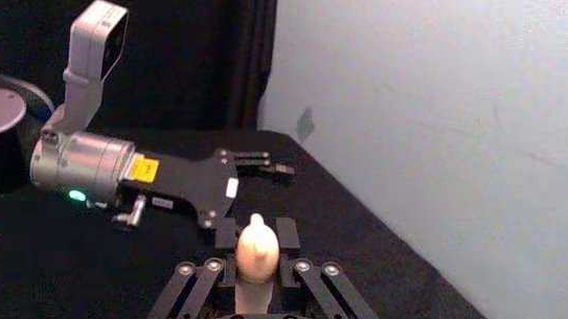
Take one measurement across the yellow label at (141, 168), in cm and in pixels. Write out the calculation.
Real span ≈ 2.2 cm
Endpoints: (132, 166), (156, 173)
Span in pixels = √((156 - 132)² + (173 - 166)²) = 25 px
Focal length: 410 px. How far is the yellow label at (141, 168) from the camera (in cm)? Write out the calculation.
Distance from the camera = focal length × real span / span in pixels = 410 × 2.2 / 25 = 36.1 cm
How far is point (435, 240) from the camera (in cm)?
50.1
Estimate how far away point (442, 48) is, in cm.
49.5
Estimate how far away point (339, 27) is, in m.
0.708
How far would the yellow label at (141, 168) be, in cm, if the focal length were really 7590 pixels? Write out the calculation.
Distance from the camera = focal length × real span / span in pixels = 7590 × 2.2 / 25 = 667.9 cm
